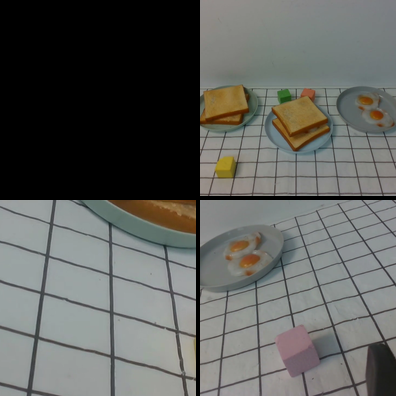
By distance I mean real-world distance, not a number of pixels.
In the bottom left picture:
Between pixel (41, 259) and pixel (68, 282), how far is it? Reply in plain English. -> Roughly 2.6 centimeters in a straight line.
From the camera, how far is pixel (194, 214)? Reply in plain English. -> It's roughly 42.4 centimeters from the lens.
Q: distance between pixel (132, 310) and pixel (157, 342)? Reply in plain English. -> Estimated: 2.9 centimeters.
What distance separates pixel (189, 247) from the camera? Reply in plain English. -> 41.9 centimeters, roughly.
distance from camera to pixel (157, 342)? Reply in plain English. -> 32.4 centimeters or so.
